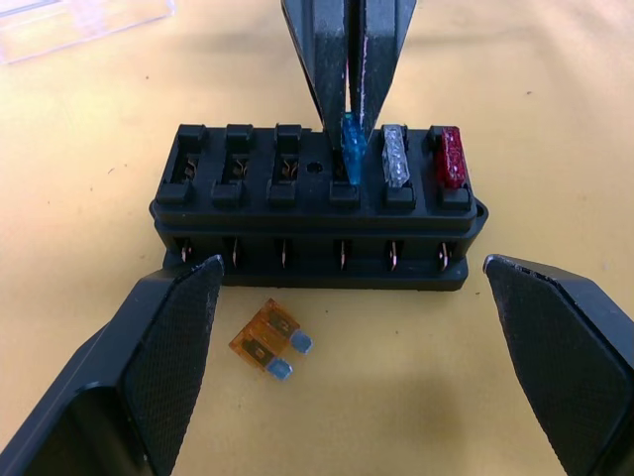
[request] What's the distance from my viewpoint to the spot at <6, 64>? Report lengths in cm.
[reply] In camera coordinates, the spot at <6, 64> has a depth of 19.3 cm.
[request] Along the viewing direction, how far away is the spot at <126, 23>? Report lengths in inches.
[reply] The camera sees the spot at <126, 23> at a depth of 8.3 in.
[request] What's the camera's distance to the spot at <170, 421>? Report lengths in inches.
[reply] From where the picture was taken, the spot at <170, 421> is about 2.7 in away.
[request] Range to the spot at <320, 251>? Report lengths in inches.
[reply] The camera sees the spot at <320, 251> at a depth of 4.6 in.
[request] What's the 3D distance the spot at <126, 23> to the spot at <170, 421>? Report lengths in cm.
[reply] Taking depth into account, the spot at <126, 23> and the spot at <170, 421> are 21.9 cm apart.
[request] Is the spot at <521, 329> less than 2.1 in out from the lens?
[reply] no
